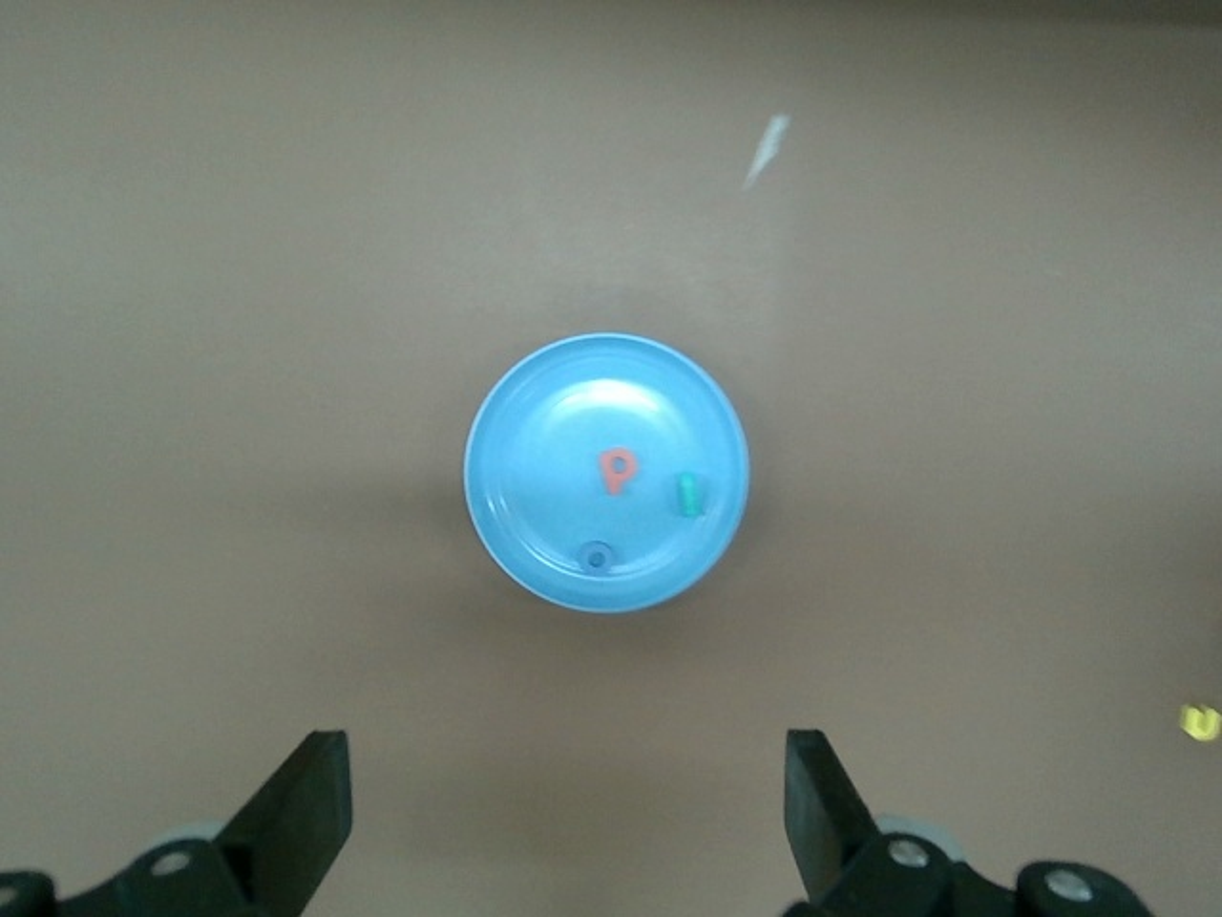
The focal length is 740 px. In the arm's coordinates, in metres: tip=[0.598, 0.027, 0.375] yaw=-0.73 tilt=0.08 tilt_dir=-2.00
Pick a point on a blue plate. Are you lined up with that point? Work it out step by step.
Blue plate: pixel (608, 469)
Spot straight below the gripper: (590, 466)
Gap right in the image ≈ 0.013 m
Gap up in the image ≈ -0.002 m
Image right, in the arm's axes = (cos(yaw), sin(yaw)) = (cos(-0.73), sin(-0.73)) = (0.745, -0.667)
Image up, in the arm's axes = (-sin(yaw), cos(yaw)) = (0.667, 0.745)
Move = gap right × image right + gap up × image up = 0.013 × (0.745, -0.667) + (-0.002) × (0.667, 0.745) = (0.008, -0.010) m
New position = tip + move = (0.598, 0.027) + (0.008, -0.010) = (0.606, 0.017) m
Length of the move = √(0.008² + (-0.010)²) = 0.013 m
Lined up (within 0.02 m)? 0.013 < 0.02, so yes
